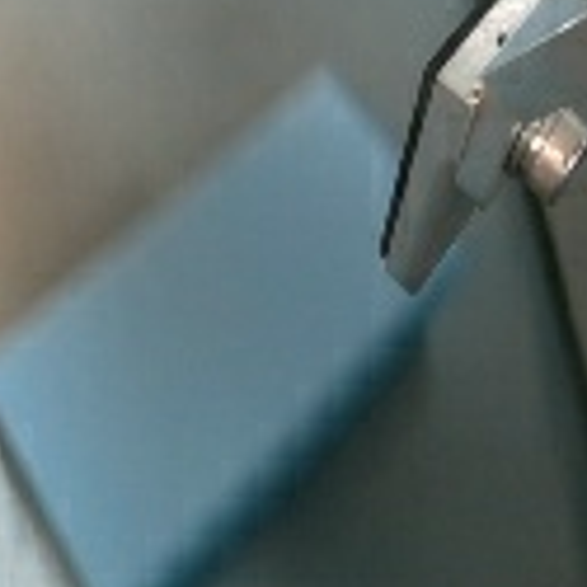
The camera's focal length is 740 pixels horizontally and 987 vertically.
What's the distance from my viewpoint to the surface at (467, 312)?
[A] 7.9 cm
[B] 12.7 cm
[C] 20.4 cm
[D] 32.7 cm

[C]

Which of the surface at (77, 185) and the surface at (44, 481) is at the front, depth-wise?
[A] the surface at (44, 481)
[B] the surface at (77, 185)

[A]

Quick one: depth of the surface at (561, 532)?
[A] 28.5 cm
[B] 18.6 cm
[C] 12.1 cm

[B]

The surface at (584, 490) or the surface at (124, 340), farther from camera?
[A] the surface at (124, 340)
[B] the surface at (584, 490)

[B]

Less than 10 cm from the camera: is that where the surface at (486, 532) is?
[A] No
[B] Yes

[A]

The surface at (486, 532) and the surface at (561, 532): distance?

1.8 cm

